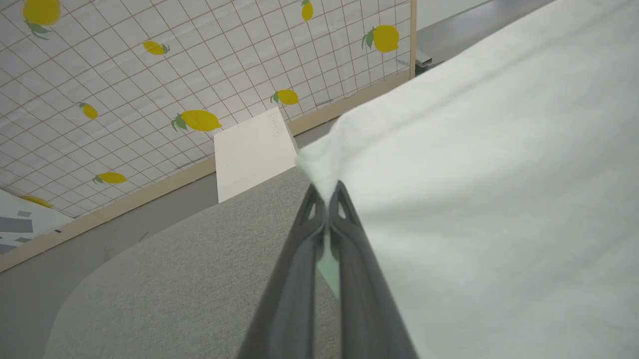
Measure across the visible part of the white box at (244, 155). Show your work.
Actual size: about 22.9 cm
Opposite edges: (216, 169), (290, 133)
Size in pixels = sqrt((290 - 216)^2 + (169 - 133)^2) = 82 px
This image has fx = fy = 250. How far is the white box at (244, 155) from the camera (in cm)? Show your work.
Distance = focal length * actual size / size in pixels = 250 * 22.9 / 82 = 69.8 cm
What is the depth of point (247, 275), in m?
0.236
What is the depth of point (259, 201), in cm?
29.6
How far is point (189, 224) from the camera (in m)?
0.309
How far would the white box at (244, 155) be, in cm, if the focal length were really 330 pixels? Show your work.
Distance = focal length * actual size / size in pixels = 330 * 22.9 / 82 = 92.2 cm
